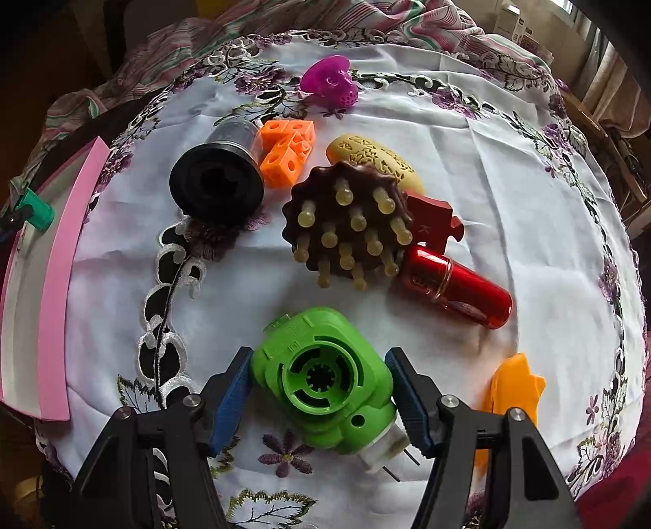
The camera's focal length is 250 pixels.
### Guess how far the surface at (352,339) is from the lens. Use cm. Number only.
10

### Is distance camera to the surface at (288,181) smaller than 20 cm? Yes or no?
Yes.

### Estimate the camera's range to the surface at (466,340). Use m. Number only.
0.13

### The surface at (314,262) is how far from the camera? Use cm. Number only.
12

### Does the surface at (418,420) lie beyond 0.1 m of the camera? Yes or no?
No.

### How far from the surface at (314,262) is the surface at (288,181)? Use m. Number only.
0.07

